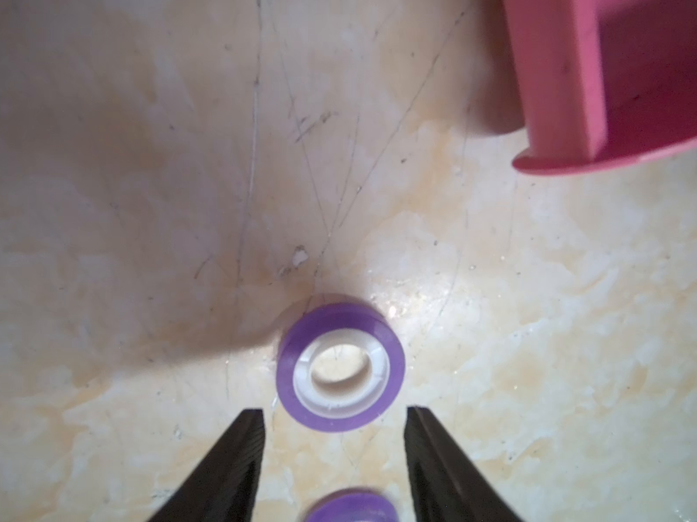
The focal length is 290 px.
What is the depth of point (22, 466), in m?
0.117
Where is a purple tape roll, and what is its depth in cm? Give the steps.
Location: (342, 323)
Edges: (284, 407), (391, 330)
Apparent size = √((391 - 284)² + (407 - 330)²) = 132 px
True size ≈ 5.3 cm
Depth = focal length · true size / apparent size = 290 · 5.3 / 132 = 11.6 cm
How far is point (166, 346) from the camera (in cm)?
11.2
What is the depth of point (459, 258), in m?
0.121
